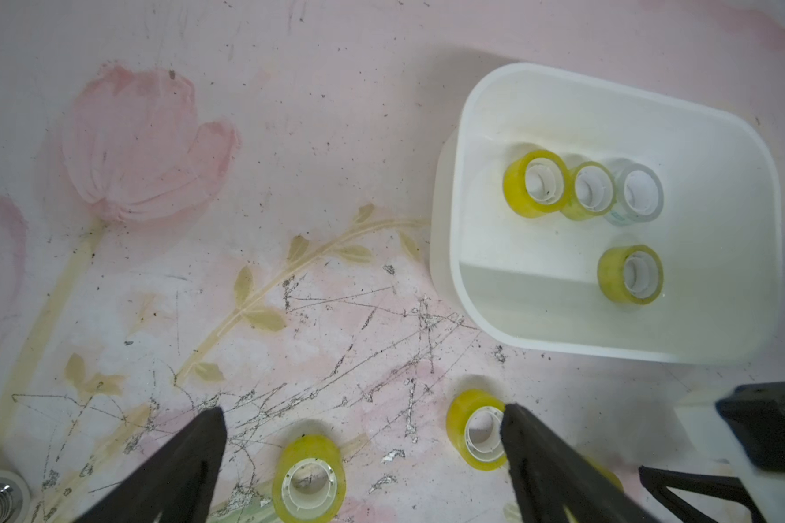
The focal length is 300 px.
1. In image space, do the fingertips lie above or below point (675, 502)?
Above.
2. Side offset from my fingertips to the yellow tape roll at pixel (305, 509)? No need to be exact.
4 cm to the left.
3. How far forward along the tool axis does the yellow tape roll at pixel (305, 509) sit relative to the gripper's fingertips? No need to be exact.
4 cm.
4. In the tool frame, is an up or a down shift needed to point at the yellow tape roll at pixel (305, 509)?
Down.
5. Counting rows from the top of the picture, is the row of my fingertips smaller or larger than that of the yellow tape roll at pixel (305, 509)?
Smaller.
